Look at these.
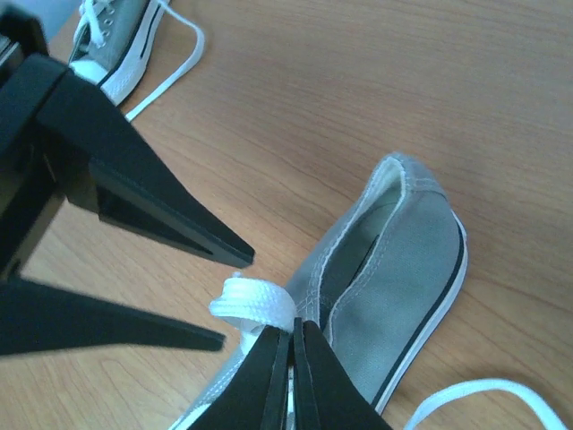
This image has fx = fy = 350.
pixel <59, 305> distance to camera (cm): 8.5
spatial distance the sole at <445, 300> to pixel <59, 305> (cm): 15.5
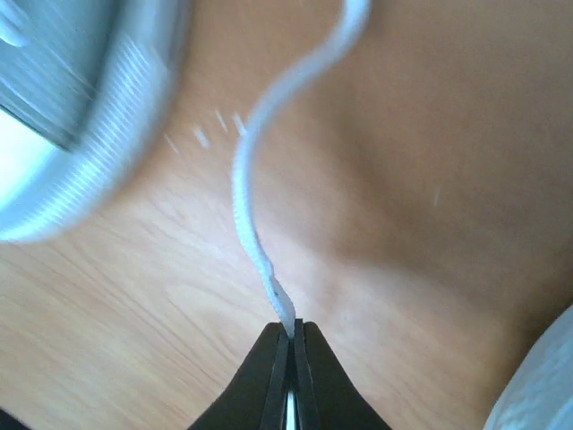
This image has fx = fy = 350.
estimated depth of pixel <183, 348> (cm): 15.2
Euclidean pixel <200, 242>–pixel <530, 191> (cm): 11.2
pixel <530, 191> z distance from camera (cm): 10.2
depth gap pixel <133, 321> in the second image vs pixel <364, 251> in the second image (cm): 3.6
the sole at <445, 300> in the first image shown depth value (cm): 16.5
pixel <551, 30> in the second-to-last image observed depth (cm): 21.3
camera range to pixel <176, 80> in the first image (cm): 35.5
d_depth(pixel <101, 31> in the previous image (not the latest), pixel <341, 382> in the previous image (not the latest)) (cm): 30.3
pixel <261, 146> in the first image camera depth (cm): 27.7
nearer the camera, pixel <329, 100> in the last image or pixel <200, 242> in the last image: pixel <329, 100> in the last image
